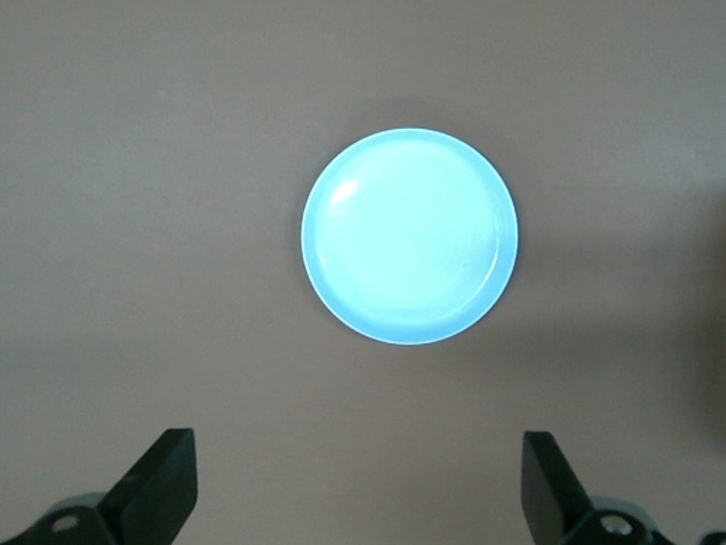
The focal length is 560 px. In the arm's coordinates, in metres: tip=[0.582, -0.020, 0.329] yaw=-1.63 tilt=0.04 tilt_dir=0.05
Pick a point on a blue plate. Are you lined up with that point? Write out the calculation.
Blue plate: pixel (409, 238)
Spot straight below the gripper: (384, 305)
Gap right in the image ≈ 0.024 m
Gap up in the image ≈ 0.059 m
Image right, in the arm's axes = (cos(yaw), sin(yaw)) = (cos(-1.63), sin(-1.63)) = (-0.059, -0.998)
Image up, in the arm's axes = (-sin(yaw), cos(yaw)) = (0.998, -0.059)
Move = gap right × image right + gap up × image up = 0.024 × (-0.059, -0.998) + 0.059 × (0.998, -0.059) = (0.057, -0.027) m
Goal = tip + move = (0.582, -0.020) + (0.057, -0.027) = (0.639, -0.047) m
Distance to move = √(0.057² + (-0.027)²) = 0.063 m
Lined up (within 0.02 m)? 0.063 ≥ 0.02, so no
